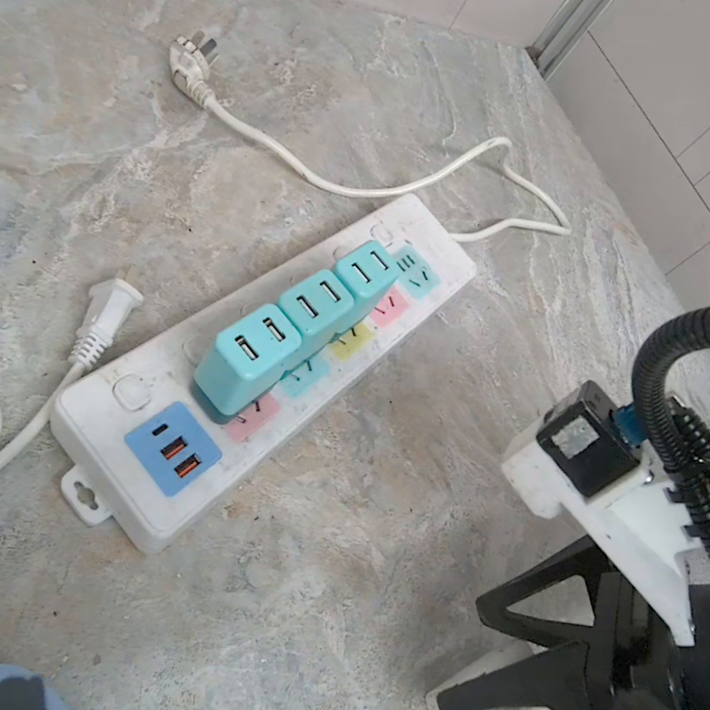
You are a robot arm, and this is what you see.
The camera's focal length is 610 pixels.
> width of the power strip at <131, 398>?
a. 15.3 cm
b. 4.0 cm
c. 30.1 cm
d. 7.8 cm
d.
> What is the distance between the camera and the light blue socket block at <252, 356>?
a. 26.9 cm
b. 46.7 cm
a.
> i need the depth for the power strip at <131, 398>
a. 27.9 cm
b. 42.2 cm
a.
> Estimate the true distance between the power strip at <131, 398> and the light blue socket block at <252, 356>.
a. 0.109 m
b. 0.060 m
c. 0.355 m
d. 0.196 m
b.
